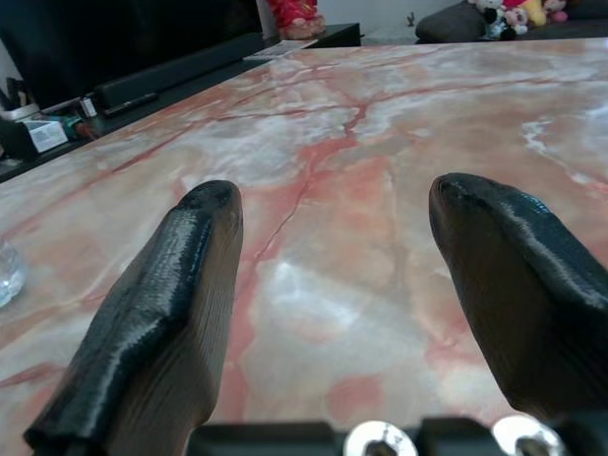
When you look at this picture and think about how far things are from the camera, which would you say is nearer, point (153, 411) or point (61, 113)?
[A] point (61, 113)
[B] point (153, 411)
[B] point (153, 411)
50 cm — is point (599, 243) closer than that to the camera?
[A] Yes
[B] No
[A] Yes
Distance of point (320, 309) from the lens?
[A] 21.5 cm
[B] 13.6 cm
[A] 21.5 cm
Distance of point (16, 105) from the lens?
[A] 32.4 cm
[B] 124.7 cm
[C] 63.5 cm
[B] 124.7 cm
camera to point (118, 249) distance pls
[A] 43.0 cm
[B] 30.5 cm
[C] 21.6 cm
[B] 30.5 cm
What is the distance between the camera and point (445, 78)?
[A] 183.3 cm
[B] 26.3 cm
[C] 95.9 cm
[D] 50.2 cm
[D] 50.2 cm
